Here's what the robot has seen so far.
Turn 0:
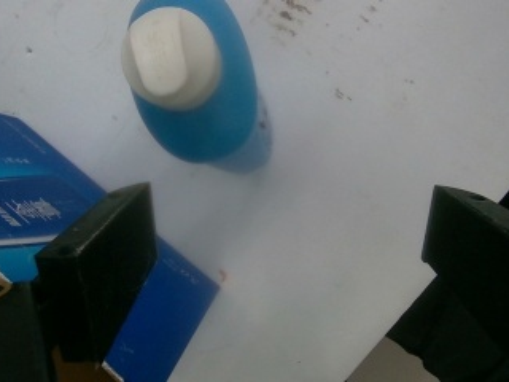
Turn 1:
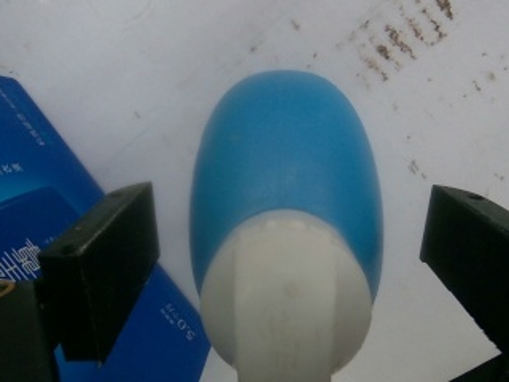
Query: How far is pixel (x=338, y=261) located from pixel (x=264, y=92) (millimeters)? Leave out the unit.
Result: 50
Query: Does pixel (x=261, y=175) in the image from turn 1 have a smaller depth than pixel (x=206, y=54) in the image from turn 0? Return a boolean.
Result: True
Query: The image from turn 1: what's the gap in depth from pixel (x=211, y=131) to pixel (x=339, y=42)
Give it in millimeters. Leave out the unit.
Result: 133
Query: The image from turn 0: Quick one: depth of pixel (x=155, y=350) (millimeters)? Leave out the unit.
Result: 182
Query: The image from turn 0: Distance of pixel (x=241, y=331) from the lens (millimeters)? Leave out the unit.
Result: 311
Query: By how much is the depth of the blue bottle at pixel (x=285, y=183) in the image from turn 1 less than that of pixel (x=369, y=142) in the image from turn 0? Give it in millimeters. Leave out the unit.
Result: 220
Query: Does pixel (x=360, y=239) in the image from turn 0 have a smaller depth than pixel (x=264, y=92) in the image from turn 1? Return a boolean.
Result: False
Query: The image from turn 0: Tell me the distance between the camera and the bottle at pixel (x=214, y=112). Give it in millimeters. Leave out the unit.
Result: 127
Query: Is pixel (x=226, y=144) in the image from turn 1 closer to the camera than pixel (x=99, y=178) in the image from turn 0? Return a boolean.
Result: True
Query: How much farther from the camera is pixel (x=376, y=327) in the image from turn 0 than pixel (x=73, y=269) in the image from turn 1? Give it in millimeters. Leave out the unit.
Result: 234
